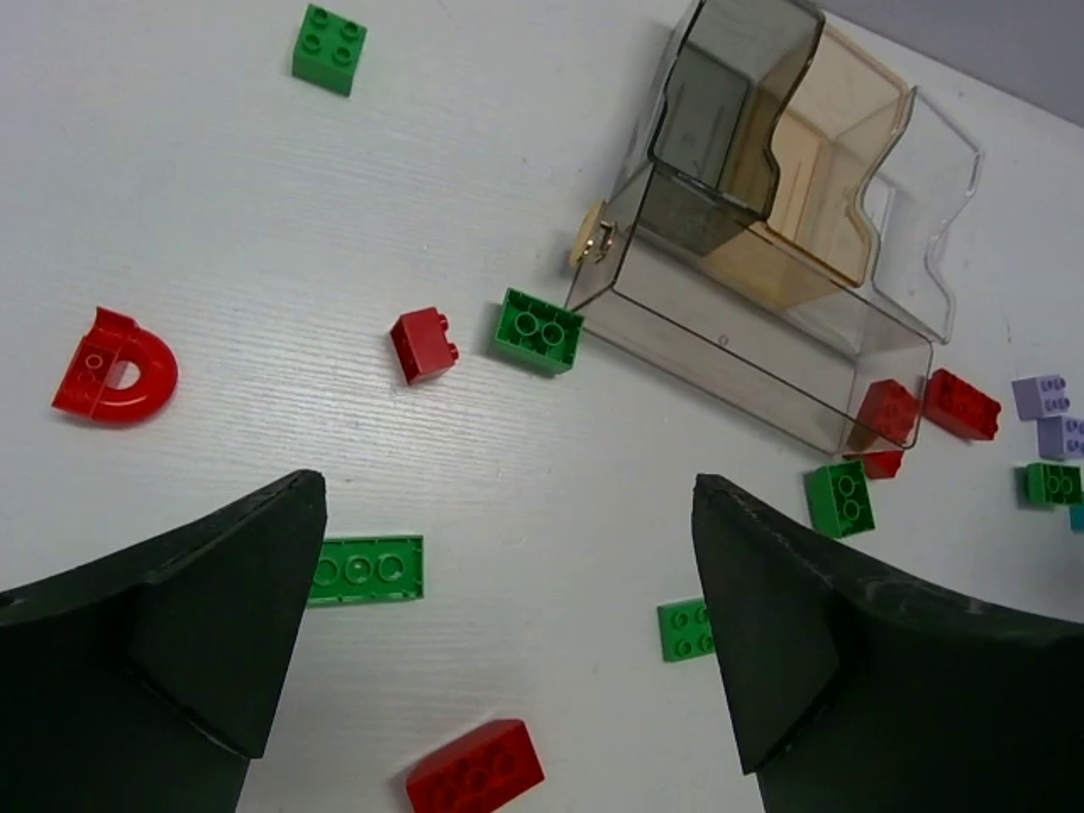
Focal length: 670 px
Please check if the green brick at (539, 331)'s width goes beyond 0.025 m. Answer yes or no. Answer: yes
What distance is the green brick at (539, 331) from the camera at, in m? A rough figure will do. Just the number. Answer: 0.37
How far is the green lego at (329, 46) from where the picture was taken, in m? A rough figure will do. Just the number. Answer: 0.35
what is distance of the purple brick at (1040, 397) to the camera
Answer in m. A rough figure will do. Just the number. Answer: 0.52
